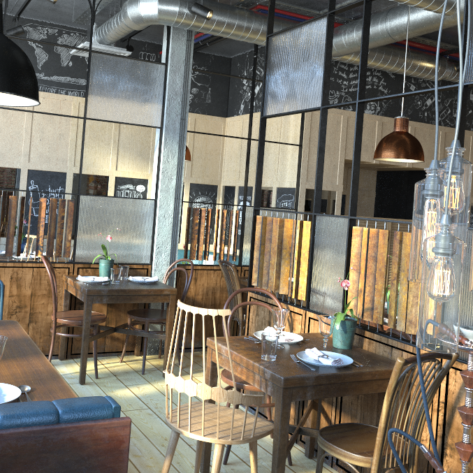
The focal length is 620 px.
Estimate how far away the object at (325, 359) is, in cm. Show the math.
Opposite edges: (297, 352), (353, 363)
Physical size ~ 27.4 cm
Size in the image = sqrt((353 - 297)**2 + (363 - 352)**2) = 57 px
Distance from the camera = focal length * physical size / size in the image = 620 * 27.4 / 57 = 298.0 cm
